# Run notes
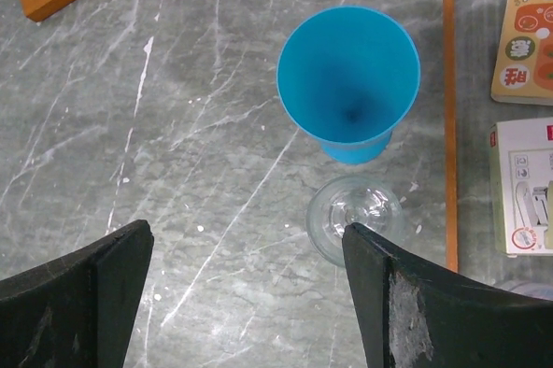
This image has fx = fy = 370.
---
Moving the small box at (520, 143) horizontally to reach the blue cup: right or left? Left
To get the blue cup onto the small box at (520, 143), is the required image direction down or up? Down
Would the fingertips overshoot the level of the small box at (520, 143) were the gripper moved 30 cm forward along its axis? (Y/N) Y
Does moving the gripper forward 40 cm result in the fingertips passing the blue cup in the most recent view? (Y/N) Y
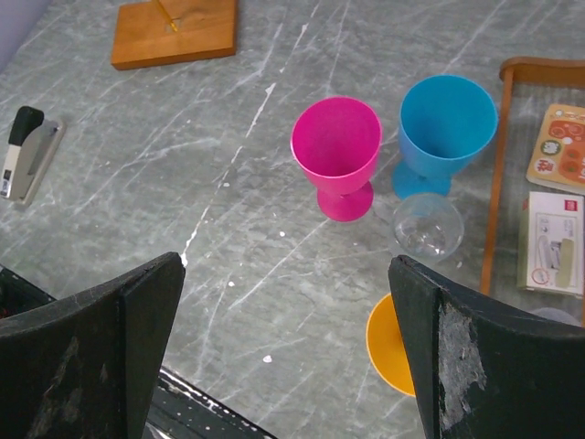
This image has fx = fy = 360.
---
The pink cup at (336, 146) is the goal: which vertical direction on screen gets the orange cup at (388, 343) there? Up
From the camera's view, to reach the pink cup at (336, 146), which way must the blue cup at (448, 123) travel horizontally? Left
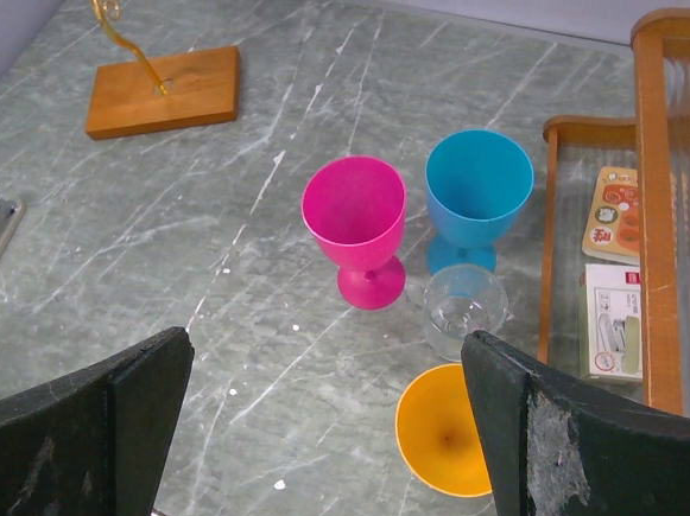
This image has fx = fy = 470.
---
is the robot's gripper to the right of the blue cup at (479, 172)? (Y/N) N
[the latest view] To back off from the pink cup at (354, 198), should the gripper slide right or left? Left
